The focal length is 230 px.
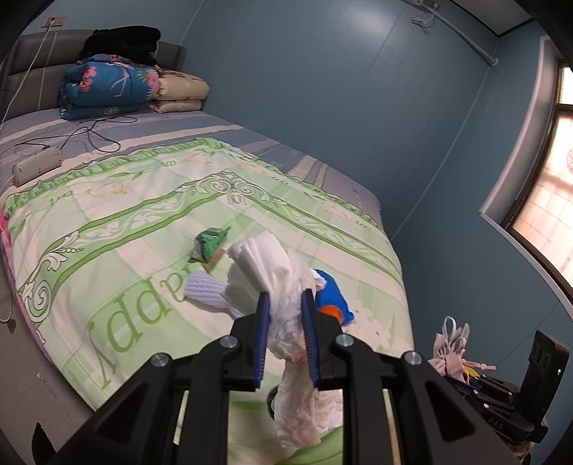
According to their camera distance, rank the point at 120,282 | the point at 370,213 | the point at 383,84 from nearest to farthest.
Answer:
the point at 120,282 < the point at 370,213 < the point at 383,84

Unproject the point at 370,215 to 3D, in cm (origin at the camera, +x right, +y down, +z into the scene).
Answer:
(44.2, -9.1, 113.5)

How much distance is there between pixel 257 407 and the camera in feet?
0.690

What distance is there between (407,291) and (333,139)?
1253 mm

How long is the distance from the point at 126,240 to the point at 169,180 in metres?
0.281

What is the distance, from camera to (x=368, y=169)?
168.8 centimetres

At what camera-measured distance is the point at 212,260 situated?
40.0 cm

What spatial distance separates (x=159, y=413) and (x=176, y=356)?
23.7 cm

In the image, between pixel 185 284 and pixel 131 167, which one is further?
pixel 131 167

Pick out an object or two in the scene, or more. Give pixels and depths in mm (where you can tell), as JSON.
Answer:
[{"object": "crumpled white tissue wad", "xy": [284, 309], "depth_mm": 117}, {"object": "window", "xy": [540, 206]}]

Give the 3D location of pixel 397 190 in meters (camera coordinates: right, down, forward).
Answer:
(0.910, -0.355, 1.672)

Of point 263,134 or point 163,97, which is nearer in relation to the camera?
point 163,97

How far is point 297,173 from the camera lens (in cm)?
120.7

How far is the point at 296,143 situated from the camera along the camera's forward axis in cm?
177.0

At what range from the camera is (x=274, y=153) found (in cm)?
139.5

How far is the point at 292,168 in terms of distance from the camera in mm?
1252

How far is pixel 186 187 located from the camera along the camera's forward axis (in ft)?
1.841

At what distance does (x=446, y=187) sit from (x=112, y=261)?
177.0 cm
